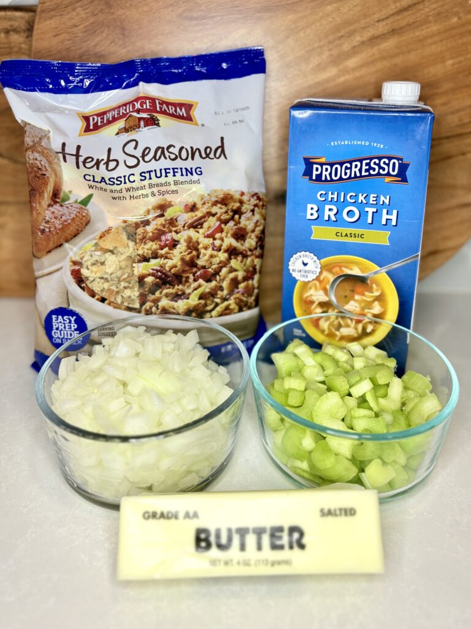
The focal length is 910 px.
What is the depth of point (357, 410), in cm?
50.5
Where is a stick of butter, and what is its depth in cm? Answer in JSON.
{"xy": [249, 534], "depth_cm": 45.1}
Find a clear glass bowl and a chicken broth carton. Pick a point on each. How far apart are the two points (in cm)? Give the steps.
Clear glass bowl: pixel (149, 451), depth ~ 47.1 cm
Chicken broth carton: pixel (355, 215), depth ~ 55.7 cm
Difference across the image ~ 17.7 cm
Depth difference = 55.7 - 47.1 = 8.6 cm
Distance = sqrt(difference across the image**2 + depth difference**2) = sqrt(17.7**2 + 8.6**2) = 19.7 cm
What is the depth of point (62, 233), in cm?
57.9
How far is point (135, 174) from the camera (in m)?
0.567
